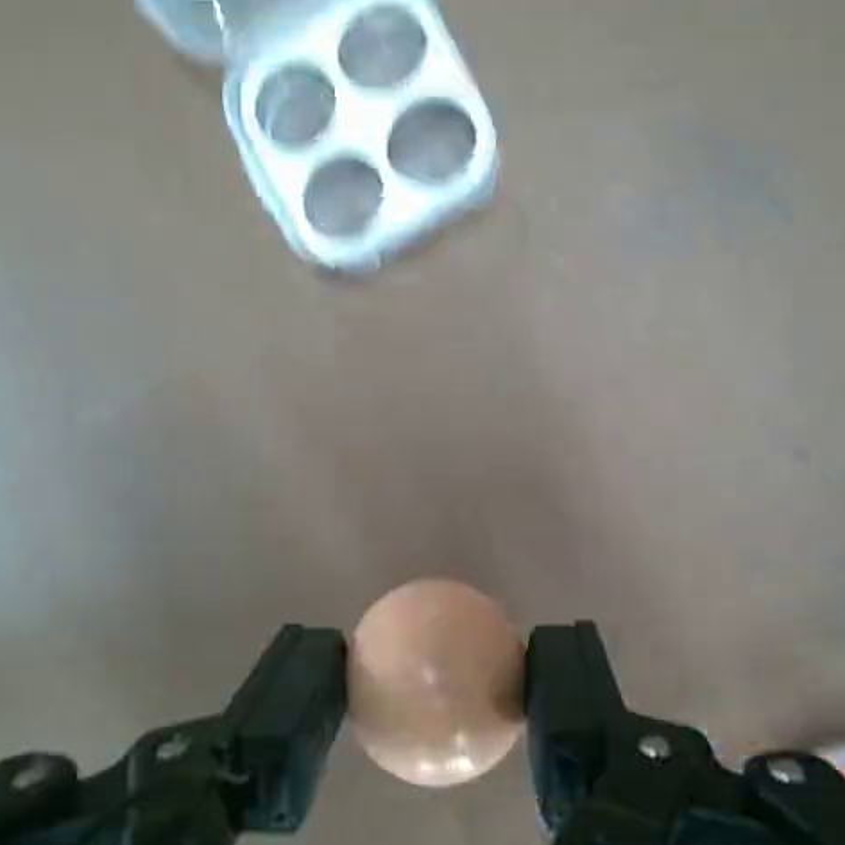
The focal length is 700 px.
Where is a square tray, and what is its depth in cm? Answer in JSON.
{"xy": [357, 136], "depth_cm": 30.3}
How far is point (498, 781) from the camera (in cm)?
35.5
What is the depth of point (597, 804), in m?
0.085
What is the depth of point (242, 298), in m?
0.349
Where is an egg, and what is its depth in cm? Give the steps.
Pixel: (434, 681)
Opposite edges: (436, 579), (436, 786)
Apparent size = 786 - 579 = 207 px
Physical size ≈ 3.8 cm
Depth = focal length * physical size / apparent size = 700 * 3.8 / 207 = 12.9 cm
